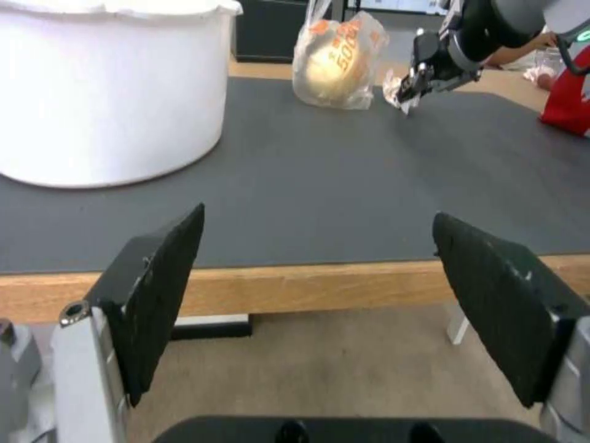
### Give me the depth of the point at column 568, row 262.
~19cm

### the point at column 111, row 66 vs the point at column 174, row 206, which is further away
the point at column 174, row 206

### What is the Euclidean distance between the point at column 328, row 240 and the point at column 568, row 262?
~16cm

